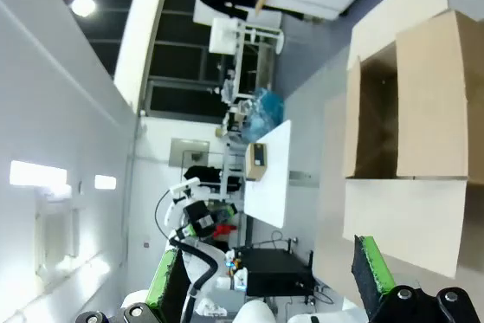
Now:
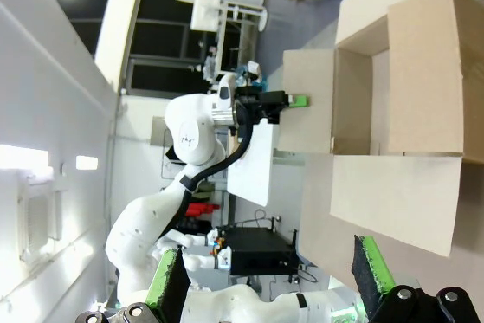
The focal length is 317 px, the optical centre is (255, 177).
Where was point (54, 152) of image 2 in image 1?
[73, 171]
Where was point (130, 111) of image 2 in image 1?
[149, 132]
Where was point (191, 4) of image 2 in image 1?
[209, 27]
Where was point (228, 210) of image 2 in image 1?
[245, 231]
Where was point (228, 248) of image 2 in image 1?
[244, 269]
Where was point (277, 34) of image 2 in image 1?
[294, 56]
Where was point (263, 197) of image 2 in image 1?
[279, 219]
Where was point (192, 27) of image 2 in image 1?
[210, 49]
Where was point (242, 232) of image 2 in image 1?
[258, 253]
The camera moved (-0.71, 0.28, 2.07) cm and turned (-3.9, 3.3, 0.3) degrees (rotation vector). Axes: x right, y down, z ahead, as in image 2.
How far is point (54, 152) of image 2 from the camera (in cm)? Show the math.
Same point in image 1: (73, 171)
Lens distortion: too large to triangulate
Depth by eye: about 275.1 cm
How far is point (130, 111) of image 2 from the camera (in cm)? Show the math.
Same point in image 1: (149, 132)
Lens distortion: too large to triangulate
Depth by eye: about 540.8 cm
